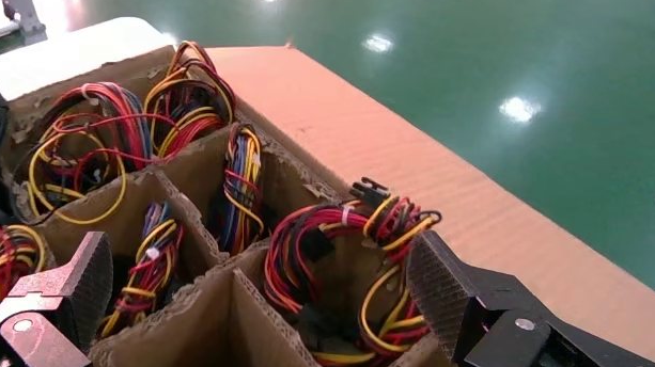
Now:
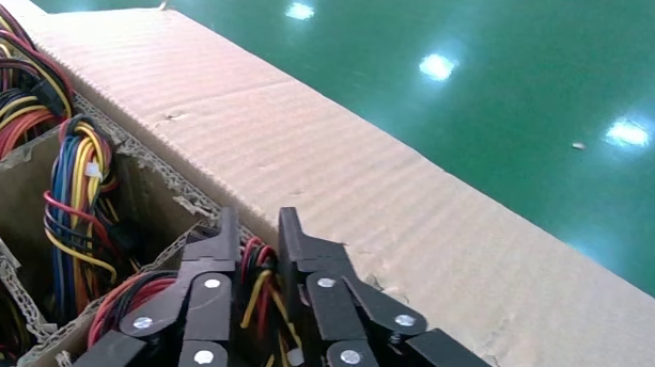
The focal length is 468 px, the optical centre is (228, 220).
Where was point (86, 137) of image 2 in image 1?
[249, 137]
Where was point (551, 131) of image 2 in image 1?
[637, 183]
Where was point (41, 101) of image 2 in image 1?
[214, 111]
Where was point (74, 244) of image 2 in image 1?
[243, 203]
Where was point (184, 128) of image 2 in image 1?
[313, 138]
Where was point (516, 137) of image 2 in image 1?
[596, 185]
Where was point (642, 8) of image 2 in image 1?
out of view
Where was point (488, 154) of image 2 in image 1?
[564, 199]
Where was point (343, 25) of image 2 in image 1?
[425, 61]
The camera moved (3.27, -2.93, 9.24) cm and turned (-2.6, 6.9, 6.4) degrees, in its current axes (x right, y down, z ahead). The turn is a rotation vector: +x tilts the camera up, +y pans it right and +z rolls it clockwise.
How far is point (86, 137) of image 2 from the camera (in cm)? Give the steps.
Match in image 1: (249, 137)
Lens distortion: small
Corrected for the turn = (249, 137) rotated by (2.6, -6.9, -6.4) degrees = (182, 116)
Parallax in x = 182 − 86 = 96 px
Pixels from centre = 182 − 228 = -46 px
Depth = (focal length × move right − pixels from centre × move ahead) / parallax = (468 × 3.27 − (-46) × 9.24) / 96 = (1530.36 − (-425.04)) / 96 = 1955.4 / 96 = 20.4 cm
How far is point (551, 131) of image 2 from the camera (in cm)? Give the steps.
Match in image 1: (637, 183)
Lens distortion: small
Corrected for the turn = (637, 183) rotated by (2.6, -6.9, -6.4) degrees = (542, 127)
Parallax in x = 542 − 551 = -9 px, too small to triangulate
Estimated depth ≈ 151.5 cm
